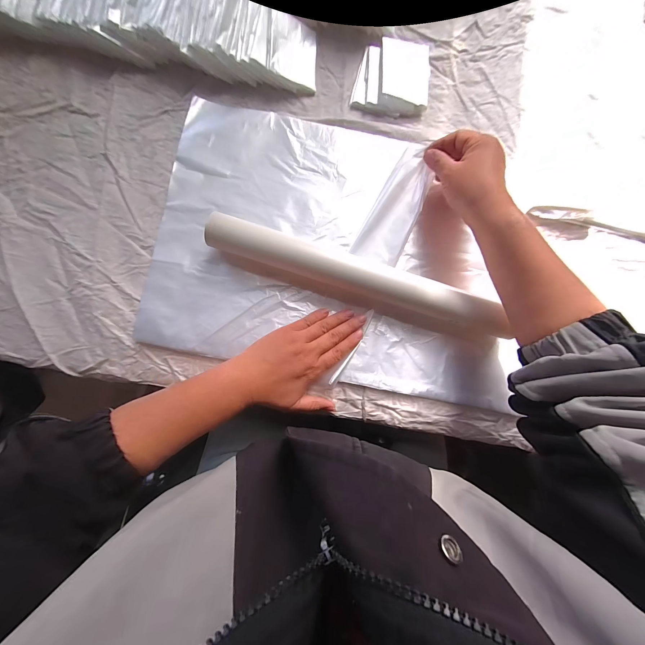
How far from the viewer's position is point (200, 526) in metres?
0.169

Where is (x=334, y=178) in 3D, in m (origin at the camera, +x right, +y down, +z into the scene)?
(0.015, -0.182, 0.356)

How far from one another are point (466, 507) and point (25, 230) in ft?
1.792

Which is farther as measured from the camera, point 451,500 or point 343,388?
point 343,388

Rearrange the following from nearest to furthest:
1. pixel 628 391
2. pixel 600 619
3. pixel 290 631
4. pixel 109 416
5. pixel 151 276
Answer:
pixel 290 631 → pixel 600 619 → pixel 628 391 → pixel 109 416 → pixel 151 276

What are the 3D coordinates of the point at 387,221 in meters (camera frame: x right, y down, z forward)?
(0.079, -0.123, 0.343)

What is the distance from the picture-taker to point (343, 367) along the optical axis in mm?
320

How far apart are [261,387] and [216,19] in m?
0.423

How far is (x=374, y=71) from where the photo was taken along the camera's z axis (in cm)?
36.3

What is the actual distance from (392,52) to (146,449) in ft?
1.740

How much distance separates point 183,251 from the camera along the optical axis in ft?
1.095

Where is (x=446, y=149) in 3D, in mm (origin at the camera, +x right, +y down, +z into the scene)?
(143, -199, 324)

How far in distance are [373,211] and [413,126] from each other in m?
0.139

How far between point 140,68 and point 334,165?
27.4 cm

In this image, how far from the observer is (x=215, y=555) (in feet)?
0.534

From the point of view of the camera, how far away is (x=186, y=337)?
0.323 meters

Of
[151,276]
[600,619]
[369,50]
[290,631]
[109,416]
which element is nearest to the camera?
[290,631]

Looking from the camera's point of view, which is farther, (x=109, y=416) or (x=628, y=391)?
(x=109, y=416)

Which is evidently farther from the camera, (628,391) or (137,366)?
(137,366)

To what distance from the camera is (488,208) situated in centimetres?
27.5

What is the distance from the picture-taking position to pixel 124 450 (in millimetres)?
228

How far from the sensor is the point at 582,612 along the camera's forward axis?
14.1 centimetres

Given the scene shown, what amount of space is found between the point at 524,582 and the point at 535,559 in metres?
0.016
